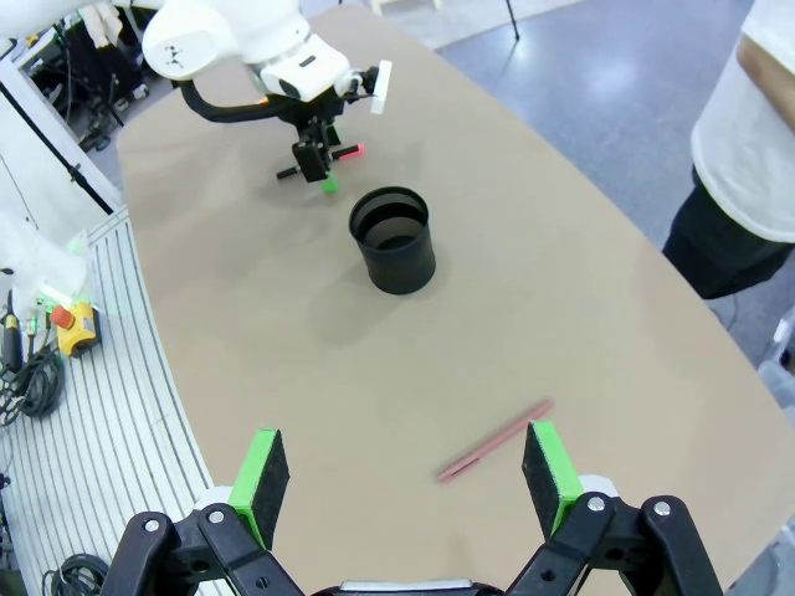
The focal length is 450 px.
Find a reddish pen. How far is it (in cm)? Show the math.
Pixel: (495, 441)
Edge pixels: (438, 481), (552, 402)
Size in the image = √((552 - 438)² + (481 - 402)²) = 139 px
True size ≈ 14.2 cm
Depth = focal length × true size / size in the image = 450 × 14.2 / 139 = 46.0 cm
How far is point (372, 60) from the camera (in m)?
0.73
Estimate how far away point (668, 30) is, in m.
2.11
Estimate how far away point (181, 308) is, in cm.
56.5
